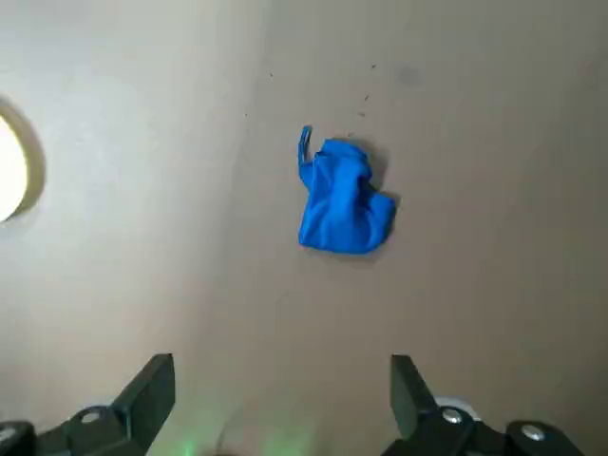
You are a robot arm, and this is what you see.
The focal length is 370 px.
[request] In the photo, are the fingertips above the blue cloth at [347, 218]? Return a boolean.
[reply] false
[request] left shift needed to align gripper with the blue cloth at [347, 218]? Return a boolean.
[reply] false
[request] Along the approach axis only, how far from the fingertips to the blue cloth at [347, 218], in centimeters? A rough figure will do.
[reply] approx. 31 centimeters
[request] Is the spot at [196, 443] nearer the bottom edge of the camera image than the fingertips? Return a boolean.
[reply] true
